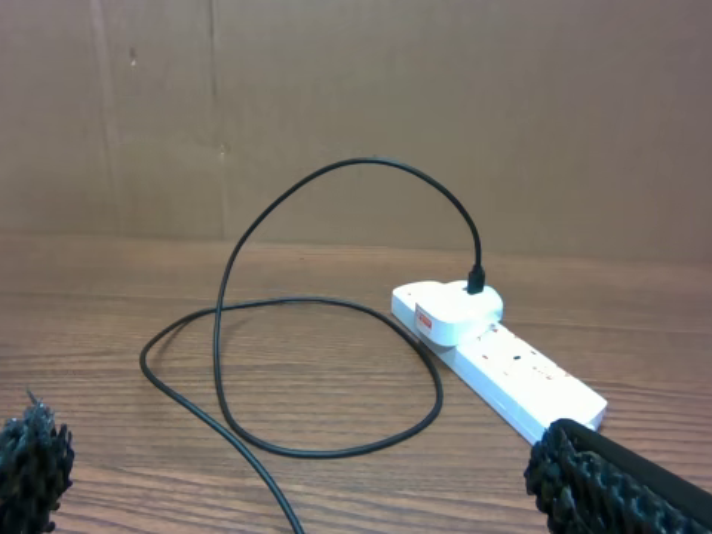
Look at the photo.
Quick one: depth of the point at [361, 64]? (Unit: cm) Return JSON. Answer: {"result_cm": 53.7}
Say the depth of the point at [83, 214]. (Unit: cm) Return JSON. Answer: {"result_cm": 61.6}
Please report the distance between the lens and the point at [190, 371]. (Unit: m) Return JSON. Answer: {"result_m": 0.387}
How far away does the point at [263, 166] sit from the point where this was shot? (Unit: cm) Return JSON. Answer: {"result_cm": 58.8}
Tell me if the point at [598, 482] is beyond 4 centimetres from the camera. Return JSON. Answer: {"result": true}
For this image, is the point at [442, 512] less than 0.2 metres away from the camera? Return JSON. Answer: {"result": false}
